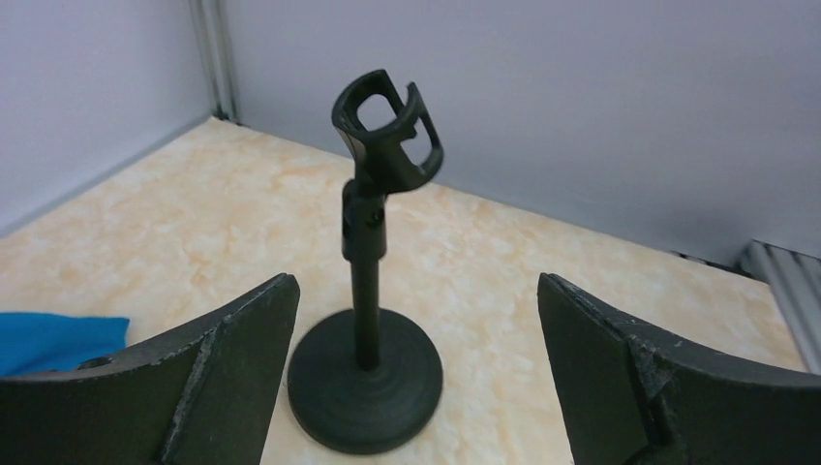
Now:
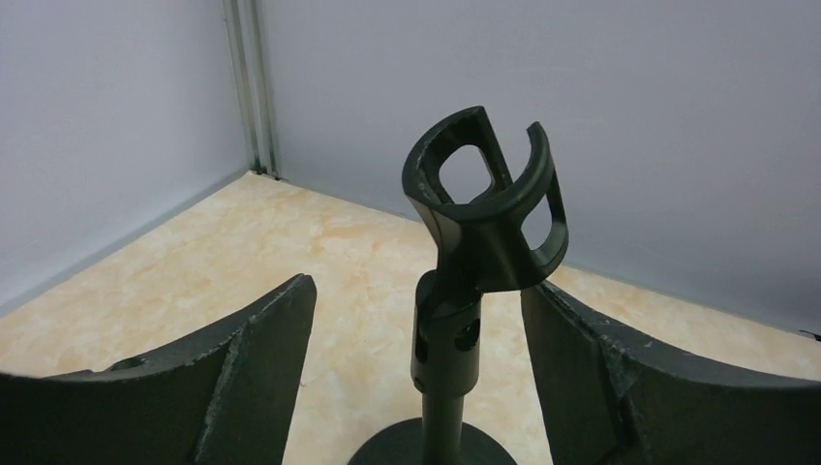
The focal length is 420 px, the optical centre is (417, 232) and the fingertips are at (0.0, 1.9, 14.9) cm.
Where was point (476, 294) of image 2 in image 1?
[381, 192]
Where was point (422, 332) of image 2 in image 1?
[346, 218]
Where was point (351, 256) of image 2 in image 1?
[307, 191]
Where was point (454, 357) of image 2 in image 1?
[366, 233]
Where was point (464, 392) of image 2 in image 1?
[377, 257]
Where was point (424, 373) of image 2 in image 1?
[345, 247]
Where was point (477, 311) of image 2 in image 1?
[380, 202]
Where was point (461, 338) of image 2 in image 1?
[371, 222]
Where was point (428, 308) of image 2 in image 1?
[349, 201]
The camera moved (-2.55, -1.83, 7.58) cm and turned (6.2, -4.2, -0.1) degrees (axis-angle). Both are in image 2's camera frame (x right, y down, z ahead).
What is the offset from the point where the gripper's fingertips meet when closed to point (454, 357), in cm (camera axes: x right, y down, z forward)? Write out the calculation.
Match in image 1: (366, 233)
Lens distortion: small
With the camera's turn undone = (366, 233) rotated by (-6.2, 4.2, 0.1) degrees = (397, 278)
Disparity in y = 278 - 357 = -79 px
Pixels from centre = 278 - 232 = 46 px
Depth = (focal length * move down - pixels from centre * move ahead) / disparity = (420 * (-1.83) - 46 * 7.58) / (-79) = (-768.6 - 348.68) / (-79) = -1117.28 / (-79) = 14.1 cm
Right of the camera = (x - centre x) * depth / focal length = (454 - 417) * 14.1 / 420 = 1.2 cm
Down from the camera = (y - centre y) * depth / focal length = (357 - 232) * 14.1 / 420 = 4.2 cm
From the fingertips = (right, down, depth) - fingertips = (1.2, 4.2, 14.1) - (0.0, 1.9, 14.9) = (1.2, 2.3, -0.8) cm
Between the fingers? yes
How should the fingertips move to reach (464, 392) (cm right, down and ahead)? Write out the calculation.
Match in image 1: (377, 257)
Lens distortion: small
With the camera's turn undone = (377, 257) rotated by (-6.2, 4.2, 0.1) degrees = (408, 303)
Disparity in y = 303 - 392 = -89 px
Pixels from centre = 303 - 232 = 71 px
Depth = (focal length * move down - pixels from centre * move ahead) / disparity = (420 * (-1.83) - 71 * 7.58) / (-89) = (-768.6 - 538.18) / (-89) = -1306.78 / (-89) = 14.7 cm
Right of the camera = (x - centre x) * depth / focal length = (464 - 417) * 14.7 / 420 = 1.6 cm
Down from the camera = (y - centre y) * depth / focal length = (392 - 232) * 14.7 / 420 = 5.6 cm
From the fingertips = (right, down, depth) - fingertips = (1.6, 5.6, 14.7) - (0.0, 1.9, 14.9) = (1.6, 3.7, -0.2) cm
Between the fingers? no
